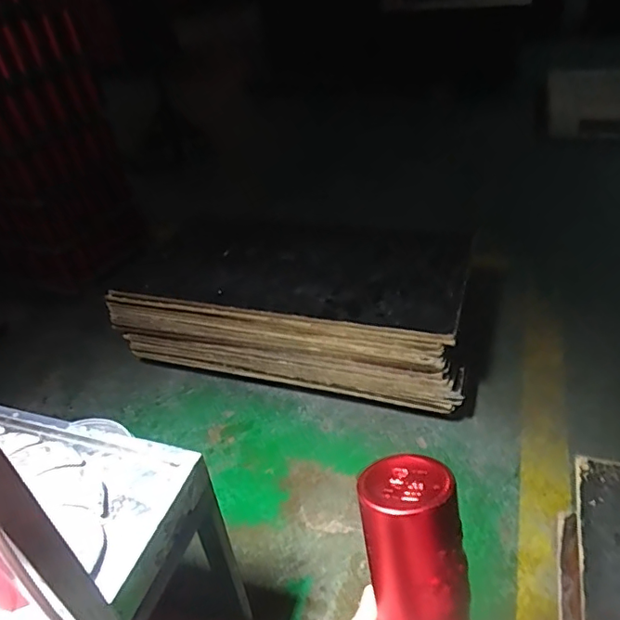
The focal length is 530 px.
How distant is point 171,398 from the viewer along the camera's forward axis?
188.8 cm

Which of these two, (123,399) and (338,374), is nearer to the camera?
(338,374)

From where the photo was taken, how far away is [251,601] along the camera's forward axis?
4.461ft

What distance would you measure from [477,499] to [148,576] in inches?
41.31

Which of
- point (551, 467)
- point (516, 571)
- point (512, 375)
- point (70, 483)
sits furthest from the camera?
point (512, 375)

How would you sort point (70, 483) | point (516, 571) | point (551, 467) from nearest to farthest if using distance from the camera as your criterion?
1. point (70, 483)
2. point (516, 571)
3. point (551, 467)

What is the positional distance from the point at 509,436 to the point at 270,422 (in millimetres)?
756

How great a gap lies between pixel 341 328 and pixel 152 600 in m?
0.967

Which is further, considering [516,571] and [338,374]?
[338,374]

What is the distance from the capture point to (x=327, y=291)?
5.594 feet

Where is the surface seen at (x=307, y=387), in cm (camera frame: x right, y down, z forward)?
(-0.8, 26.1, 178.5)

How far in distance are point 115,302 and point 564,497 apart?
4.911 feet

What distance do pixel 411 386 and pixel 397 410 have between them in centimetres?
15.6

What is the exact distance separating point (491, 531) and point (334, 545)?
0.427 meters

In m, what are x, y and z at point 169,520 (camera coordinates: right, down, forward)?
(-0.205, 0.307, 0.774)

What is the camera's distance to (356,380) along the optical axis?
167.5 centimetres

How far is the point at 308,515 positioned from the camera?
150.7 cm

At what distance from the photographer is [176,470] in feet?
2.732

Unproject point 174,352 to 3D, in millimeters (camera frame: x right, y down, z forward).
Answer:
(-474, 147, 1849)

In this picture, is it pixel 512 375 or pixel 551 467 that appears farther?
pixel 512 375

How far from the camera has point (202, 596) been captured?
4.481ft

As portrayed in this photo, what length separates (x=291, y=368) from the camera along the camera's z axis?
1.736 meters

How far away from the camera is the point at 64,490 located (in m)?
0.833
